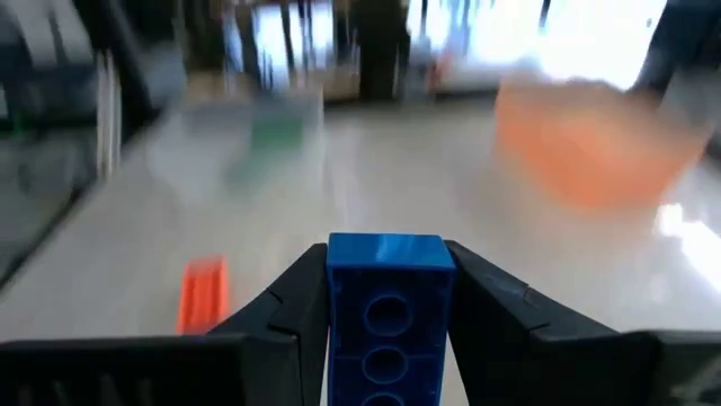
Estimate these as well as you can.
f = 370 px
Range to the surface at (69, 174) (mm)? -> about 490 mm
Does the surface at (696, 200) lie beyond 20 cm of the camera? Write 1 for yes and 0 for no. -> 1
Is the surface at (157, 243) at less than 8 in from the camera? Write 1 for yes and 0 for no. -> 0
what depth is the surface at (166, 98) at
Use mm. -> about 573 mm
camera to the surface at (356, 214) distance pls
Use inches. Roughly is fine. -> about 15 in
